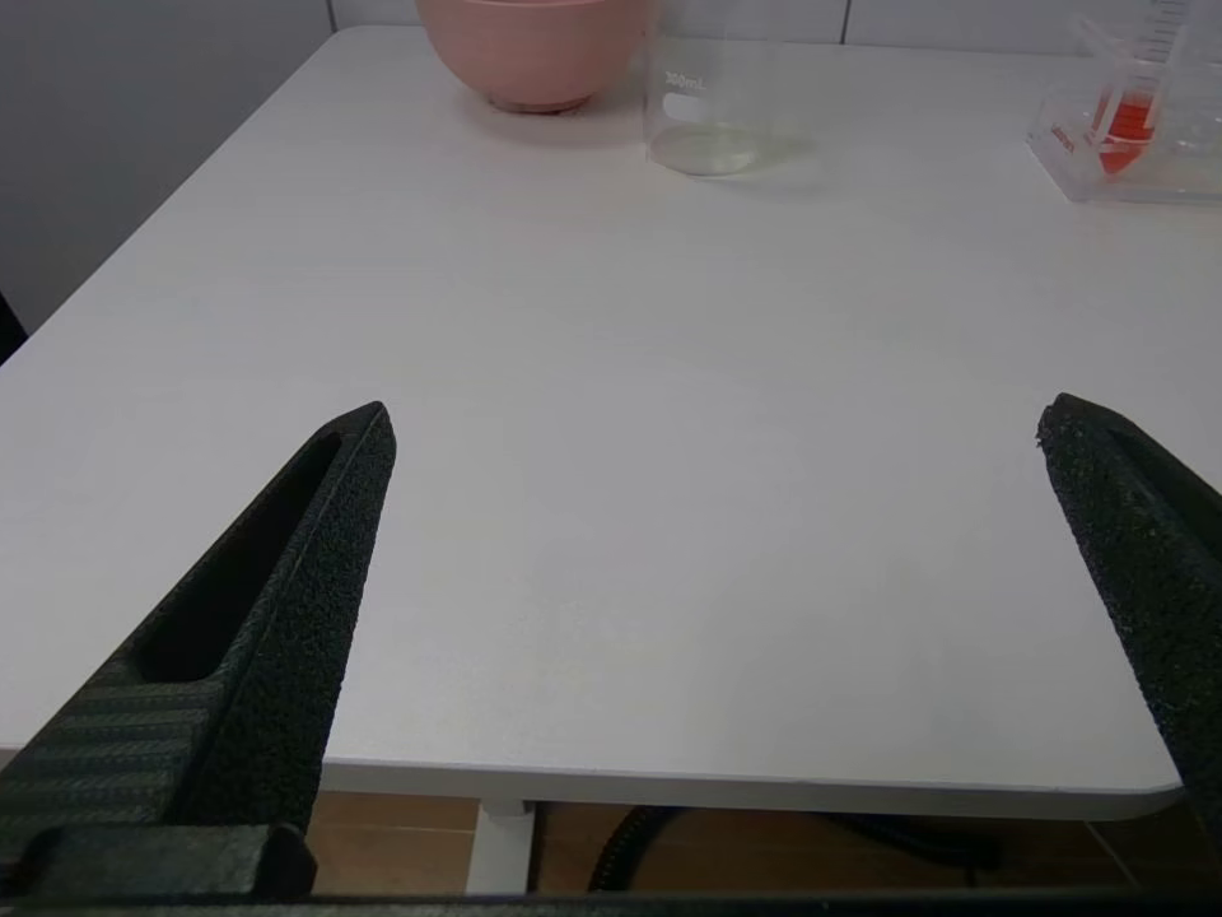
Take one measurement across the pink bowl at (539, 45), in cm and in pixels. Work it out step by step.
Physical size ≈ 12.0 cm
Opposite edges: (438, 57), (634, 57)
Size in the image = 634 − 438 = 196 px
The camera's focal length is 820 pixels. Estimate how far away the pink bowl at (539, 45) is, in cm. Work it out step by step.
Distance = focal length × physical size / size in the image = 820 × 12.0 / 196 = 50.2 cm
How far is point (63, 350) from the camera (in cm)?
33.4
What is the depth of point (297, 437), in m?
0.303
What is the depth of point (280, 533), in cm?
9.3
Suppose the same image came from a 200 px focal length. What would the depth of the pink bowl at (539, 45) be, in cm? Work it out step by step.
Distance = focal length × physical size / size in the image = 200 × 12.0 / 196 = 12.2 cm
